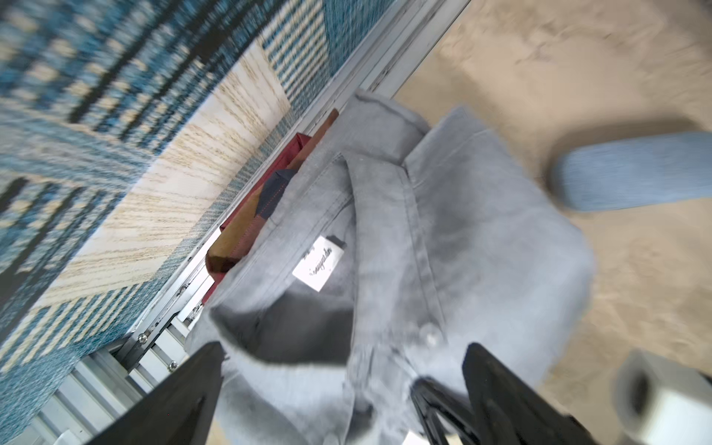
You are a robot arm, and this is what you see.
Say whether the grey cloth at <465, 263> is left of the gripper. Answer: no
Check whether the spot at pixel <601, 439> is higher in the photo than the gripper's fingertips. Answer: No.
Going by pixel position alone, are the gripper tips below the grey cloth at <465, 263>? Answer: Yes.
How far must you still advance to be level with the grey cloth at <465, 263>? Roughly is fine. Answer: 5 cm in the pointing direction.
